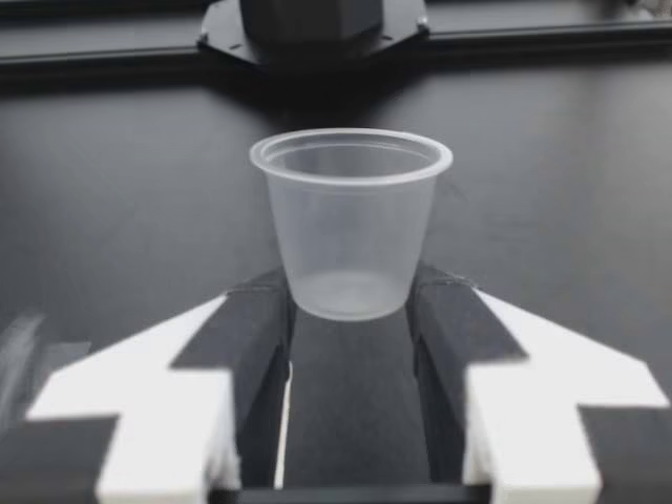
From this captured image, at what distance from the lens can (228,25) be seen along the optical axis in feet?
1.91

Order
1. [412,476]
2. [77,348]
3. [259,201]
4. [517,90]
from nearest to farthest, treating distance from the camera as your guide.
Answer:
1. [412,476]
2. [77,348]
3. [259,201]
4. [517,90]

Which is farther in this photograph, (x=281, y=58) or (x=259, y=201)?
(x=281, y=58)

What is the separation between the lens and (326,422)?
0.29 meters

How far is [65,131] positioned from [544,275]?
367 mm

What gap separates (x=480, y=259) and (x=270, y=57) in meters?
0.27

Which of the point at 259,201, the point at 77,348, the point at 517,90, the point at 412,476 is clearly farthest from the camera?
the point at 517,90

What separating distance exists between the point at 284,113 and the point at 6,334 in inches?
9.89

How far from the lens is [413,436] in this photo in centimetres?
28.0

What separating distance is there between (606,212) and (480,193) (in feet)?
0.24

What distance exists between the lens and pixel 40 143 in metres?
0.49

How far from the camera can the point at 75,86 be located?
0.56 metres

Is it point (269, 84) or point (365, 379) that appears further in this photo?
point (269, 84)

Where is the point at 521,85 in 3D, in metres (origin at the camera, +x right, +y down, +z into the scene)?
(0.126, -0.126, 0.515)

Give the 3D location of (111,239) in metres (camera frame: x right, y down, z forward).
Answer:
(-0.145, -0.005, 0.397)

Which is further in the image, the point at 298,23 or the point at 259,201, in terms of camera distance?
the point at 298,23

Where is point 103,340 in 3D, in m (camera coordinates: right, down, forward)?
(-0.127, 0.046, 0.334)

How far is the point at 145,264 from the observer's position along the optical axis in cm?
37.8

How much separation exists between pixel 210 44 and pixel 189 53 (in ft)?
0.08

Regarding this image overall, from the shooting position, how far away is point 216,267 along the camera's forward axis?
37.3 cm

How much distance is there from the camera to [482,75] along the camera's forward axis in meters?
0.53

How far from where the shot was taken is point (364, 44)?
543mm

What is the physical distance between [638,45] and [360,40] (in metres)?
0.23
